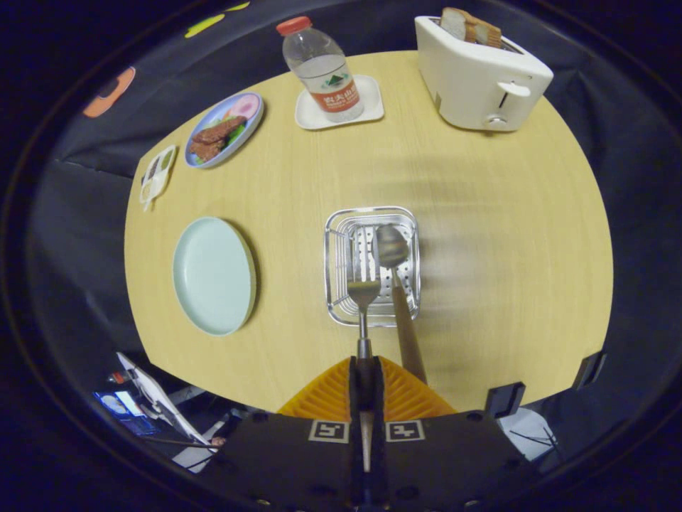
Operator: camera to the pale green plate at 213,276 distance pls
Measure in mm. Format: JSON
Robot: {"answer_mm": 341}
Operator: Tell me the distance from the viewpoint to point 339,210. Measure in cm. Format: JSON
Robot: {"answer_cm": 28.9}
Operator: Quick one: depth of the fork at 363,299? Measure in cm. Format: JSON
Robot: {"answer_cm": 15.9}
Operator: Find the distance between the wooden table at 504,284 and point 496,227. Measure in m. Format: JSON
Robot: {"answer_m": 0.082}
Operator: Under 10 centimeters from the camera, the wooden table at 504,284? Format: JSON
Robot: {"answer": false}
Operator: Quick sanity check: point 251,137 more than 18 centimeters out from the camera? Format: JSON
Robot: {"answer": true}
